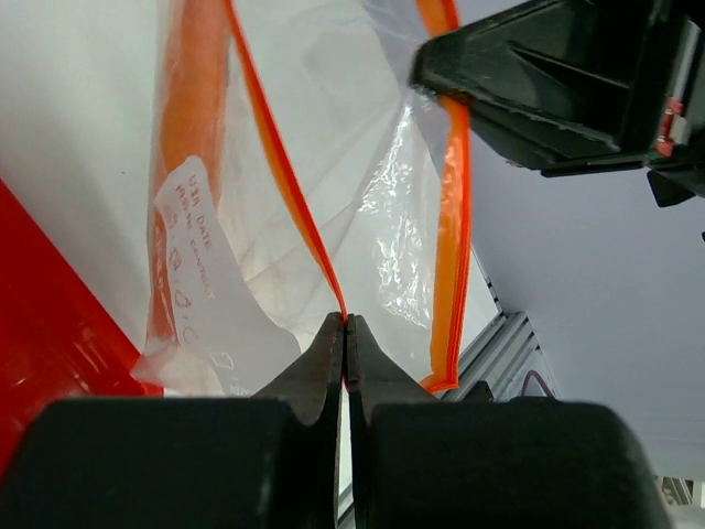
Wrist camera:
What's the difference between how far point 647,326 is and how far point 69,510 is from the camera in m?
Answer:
0.664 m
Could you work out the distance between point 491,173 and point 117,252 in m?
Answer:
0.614 m
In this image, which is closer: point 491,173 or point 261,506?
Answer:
point 261,506
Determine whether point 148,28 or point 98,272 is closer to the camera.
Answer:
point 98,272
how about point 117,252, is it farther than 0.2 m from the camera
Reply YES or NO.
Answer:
YES
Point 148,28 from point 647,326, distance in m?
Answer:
0.806 m
